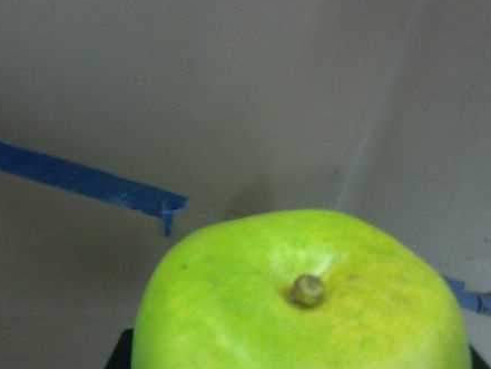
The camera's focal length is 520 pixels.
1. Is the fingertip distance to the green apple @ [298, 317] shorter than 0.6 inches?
nope
